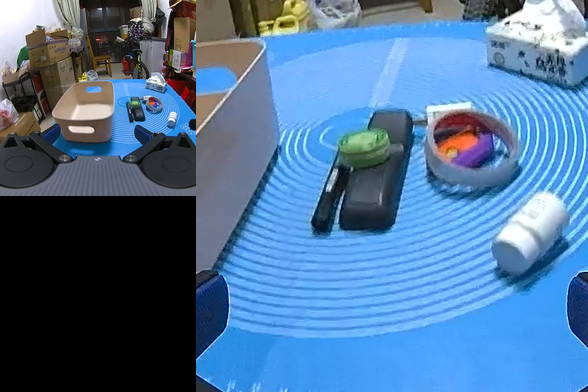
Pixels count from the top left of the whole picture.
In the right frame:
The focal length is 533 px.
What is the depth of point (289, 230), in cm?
46.1
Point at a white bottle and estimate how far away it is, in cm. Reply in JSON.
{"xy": [530, 232], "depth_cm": 37.7}
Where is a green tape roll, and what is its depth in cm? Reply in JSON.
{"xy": [362, 147], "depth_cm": 48.9}
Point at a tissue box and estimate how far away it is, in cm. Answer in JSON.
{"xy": [548, 47], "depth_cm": 61.6}
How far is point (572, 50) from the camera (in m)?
0.600
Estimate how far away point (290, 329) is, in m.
0.367
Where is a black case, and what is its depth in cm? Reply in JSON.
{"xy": [376, 180], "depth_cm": 47.4}
